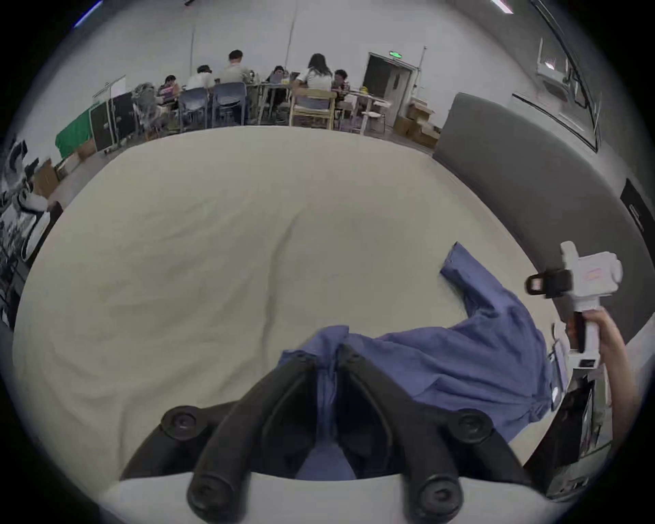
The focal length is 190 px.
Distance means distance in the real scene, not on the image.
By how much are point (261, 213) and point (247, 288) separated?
0.171m

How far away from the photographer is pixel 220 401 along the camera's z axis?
158 mm

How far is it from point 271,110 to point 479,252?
430.5cm

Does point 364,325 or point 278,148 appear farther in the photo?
point 278,148

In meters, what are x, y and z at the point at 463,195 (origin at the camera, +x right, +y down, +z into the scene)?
(0.591, -0.295, 0.679)

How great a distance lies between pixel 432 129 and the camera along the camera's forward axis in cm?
384.6

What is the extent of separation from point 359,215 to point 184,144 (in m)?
0.868

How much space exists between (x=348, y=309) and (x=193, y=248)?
27.4 centimetres

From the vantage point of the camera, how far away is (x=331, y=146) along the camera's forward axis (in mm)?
706

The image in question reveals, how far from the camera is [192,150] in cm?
56.1

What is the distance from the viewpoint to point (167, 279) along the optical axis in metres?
0.233

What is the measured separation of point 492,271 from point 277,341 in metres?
0.529

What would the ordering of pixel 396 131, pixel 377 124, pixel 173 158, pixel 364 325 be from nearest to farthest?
1. pixel 364 325
2. pixel 173 158
3. pixel 377 124
4. pixel 396 131

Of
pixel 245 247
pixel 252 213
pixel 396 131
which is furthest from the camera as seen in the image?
pixel 396 131

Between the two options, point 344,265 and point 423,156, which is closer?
point 344,265

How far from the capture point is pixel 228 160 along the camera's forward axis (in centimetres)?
50.9

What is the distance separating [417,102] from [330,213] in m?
6.375

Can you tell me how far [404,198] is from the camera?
1.685 feet

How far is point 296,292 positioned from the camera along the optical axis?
268 mm

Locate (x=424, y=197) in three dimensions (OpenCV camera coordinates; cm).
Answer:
(31.1, -21.0, 55.2)

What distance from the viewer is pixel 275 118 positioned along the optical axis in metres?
3.013

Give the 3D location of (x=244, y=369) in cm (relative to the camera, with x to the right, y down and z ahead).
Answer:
(-9.6, 12.3, 18.9)

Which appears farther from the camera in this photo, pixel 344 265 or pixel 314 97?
pixel 314 97
